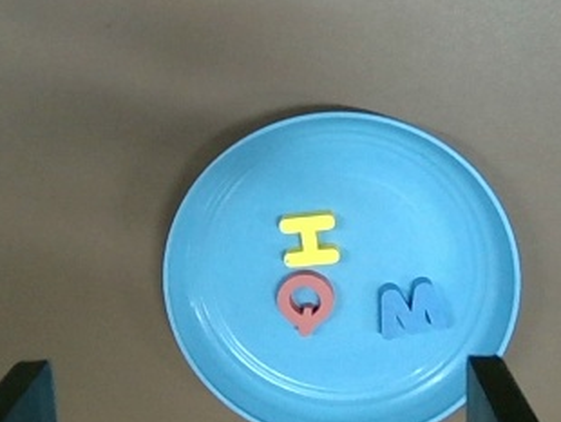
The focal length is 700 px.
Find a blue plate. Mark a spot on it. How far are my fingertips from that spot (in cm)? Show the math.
Where the fingertips would meet: at (261, 366), depth ~ 16.4 cm
Blue plate: at (353, 363), depth ~ 41.2 cm
Forward = object depth - fingertip depth = 41.2 - 16.4 = 24.8 cm
Right of the fingertips ~ 3.8 cm
Down from the fingertips ~ 8.9 cm
Straight-line distance = sqrt(forward**2 + right**2 + down**2) = sqrt(24.8**2 + 3.8**2 + 8.9**2) = 26.6 cm
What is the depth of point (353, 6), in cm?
38.3
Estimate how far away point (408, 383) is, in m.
0.41
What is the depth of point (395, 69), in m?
0.39
